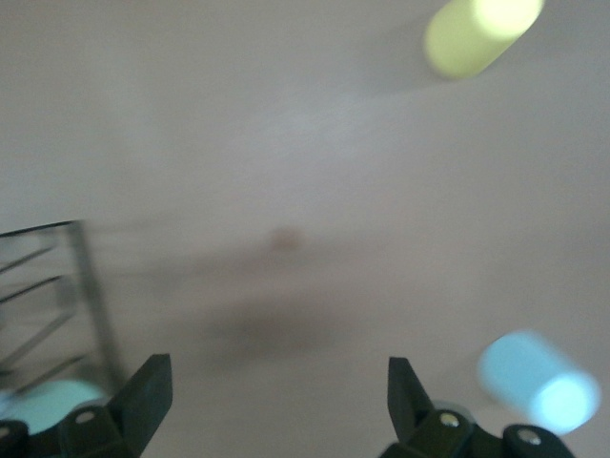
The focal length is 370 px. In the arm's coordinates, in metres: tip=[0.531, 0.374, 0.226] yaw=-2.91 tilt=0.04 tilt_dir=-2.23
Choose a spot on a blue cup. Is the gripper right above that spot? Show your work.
Blue cup: pixel (538, 382)
Where the gripper would land: (287, 267)
Offset right in the picture ≈ 0.236 m
Offset up in the picture ≈ -0.103 m
Picture right, in the arm's axes = (cos(yaw), sin(yaw)) = (cos(-2.91), sin(-2.91)) = (-0.973, -0.230)
Picture up, in the arm's axes = (-sin(yaw), cos(yaw)) = (0.230, -0.973)
Move = offset right × picture right + offset up × picture up = 0.236 × (-0.973, -0.230) + (-0.103) × (0.230, -0.973) = (-0.253, 0.046) m
Target = tip + move = (0.531, 0.374) + (-0.253, 0.046) = (0.278, 0.420) m
Length of the move = √((-0.253)² + 0.046²) = 0.257 m
Lined up (within 0.02 m)? 0.257 ≥ 0.02, so no
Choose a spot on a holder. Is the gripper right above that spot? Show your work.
Holder: pixel (57, 296)
Where the gripper would land: (287, 267)
Offset right in the picture ≈ -0.242 m
Offset up in the picture ≈ -0.025 m
Picture right, in the arm's axes = (cos(yaw), sin(yaw)) = (cos(-2.91), sin(-2.91)) = (-0.973, -0.230)
Picture up, in the arm's axes = (-sin(yaw), cos(yaw)) = (0.230, -0.973)
Move = offset right × picture right + offset up × picture up = -0.242 × (-0.973, -0.230) + (-0.025) × (0.230, -0.973) = (0.230, 0.080) m
Target = tip + move = (0.531, 0.374) + (0.230, 0.080) = (0.761, 0.454) m
Length of the move = √(0.230² + 0.080²) = 0.244 m
Lined up (within 0.02 m)? 0.244 ≥ 0.02, so no
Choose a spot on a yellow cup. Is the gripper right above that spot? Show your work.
Yellow cup: pixel (477, 33)
Where the gripper would land: (287, 267)
Offset right in the picture ≈ 0.162 m
Offset up in the picture ≈ 0.208 m
Picture right, in the arm's axes = (cos(yaw), sin(yaw)) = (cos(-2.91), sin(-2.91)) = (-0.973, -0.230)
Picture up, in the arm's axes = (-sin(yaw), cos(yaw)) = (0.230, -0.973)
Move = offset right × picture right + offset up × picture up = 0.162 × (-0.973, -0.230) + 0.208 × (0.230, -0.973) = (-0.110, -0.240) m
Target = tip + move = (0.531, 0.374) + (-0.110, -0.240) = (0.421, 0.134) m
Length of the move = √((-0.110)² + (-0.240)²) = 0.264 m
Lined up (within 0.02 m)? 0.264 ≥ 0.02, so no
